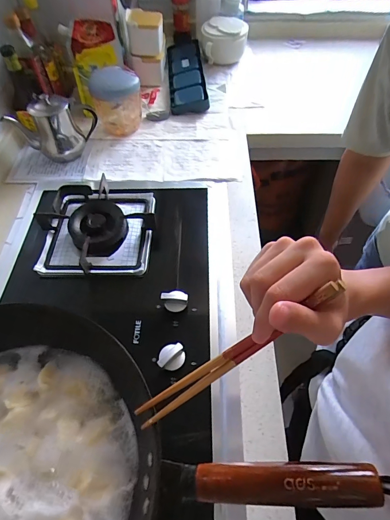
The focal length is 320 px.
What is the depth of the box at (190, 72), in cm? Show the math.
Opposite edges: (186, 42), (191, 113)
Physical size ~ 22.3 cm
Size in the image = sqrt((191 - 186)**2 + (113 - 42)**2) = 71 px
Distance = focal length * physical size / size in the image = 320 * 22.3 / 71 = 100.5 cm
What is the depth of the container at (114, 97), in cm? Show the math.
Opposite edges: (115, 66), (115, 136)
Physical size ~ 18.2 cm
Size in the image = 136 - 66 = 70 px
Distance = focal length * physical size / size in the image = 320 * 18.2 / 70 = 83.2 cm
